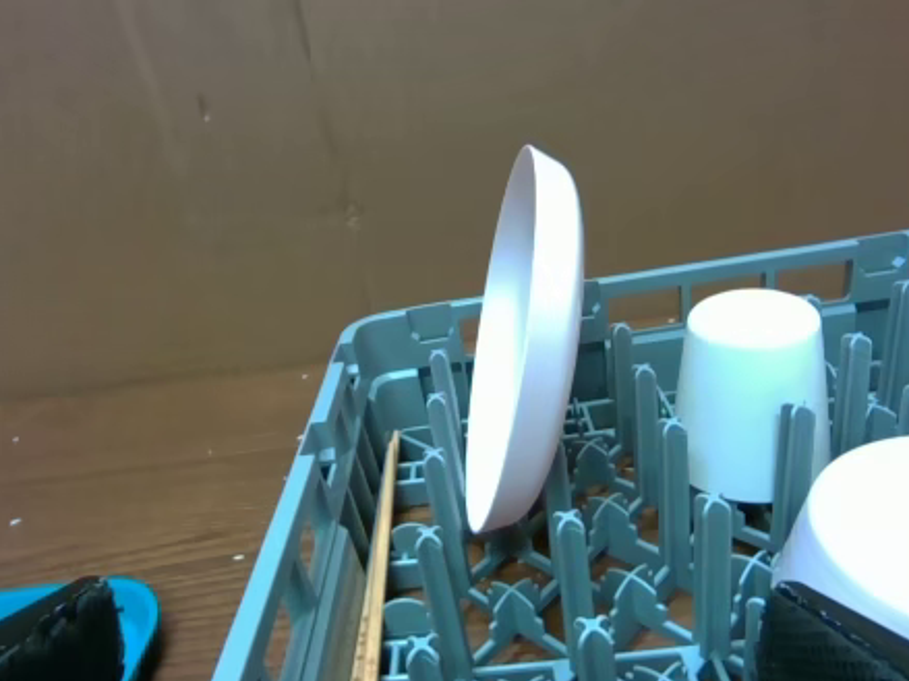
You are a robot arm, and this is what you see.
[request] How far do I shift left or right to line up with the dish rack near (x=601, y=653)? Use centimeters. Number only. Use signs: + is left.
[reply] -5.2
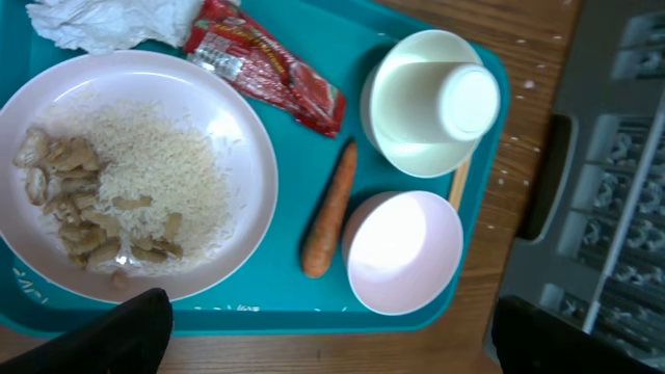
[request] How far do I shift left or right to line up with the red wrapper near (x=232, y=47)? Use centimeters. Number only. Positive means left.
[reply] 7.3
